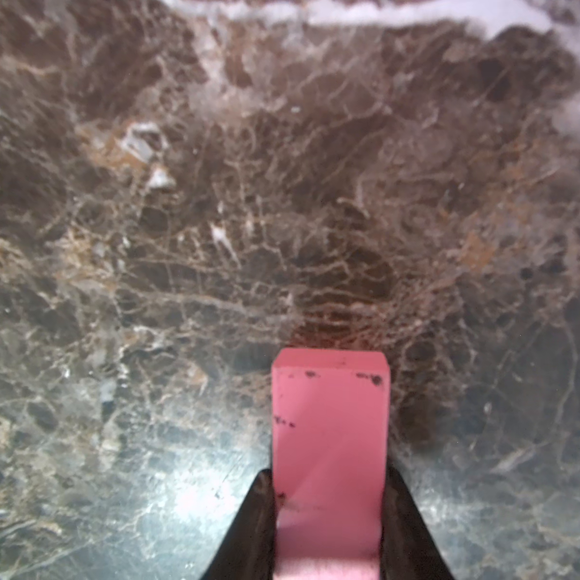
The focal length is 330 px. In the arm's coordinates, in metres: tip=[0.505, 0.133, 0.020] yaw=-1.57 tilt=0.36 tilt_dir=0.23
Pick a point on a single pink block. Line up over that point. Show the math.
Single pink block: at (329, 427)
Going straight down, the gripper lands at: (325, 483)
Gap right in the image ~ 0.002 m
Gap up in the image ~ 0.023 m
Image right, in the arm's axes = (cos(yaw), sin(yaw)) = (cos(-1.57), sin(-1.57)) = (0.001, -1.000)
Image up, in the arm's axes = (-sin(yaw), cos(yaw)) = (1.000, 0.001)
Move = gap right * image right + gap up * image up = 0.002 * (0.001, -1.000) + 0.023 * (1.000, 0.001) = (0.023, -0.002) m
New position = tip + move = (0.505, 0.133) + (0.023, -0.002) = (0.528, 0.131) m
Distance to move = sqrt(0.023**2 + (-0.002)**2) = 0.023 m
Lined up before the move (within 0.02 m)? 0.023 >= 0.02, so no
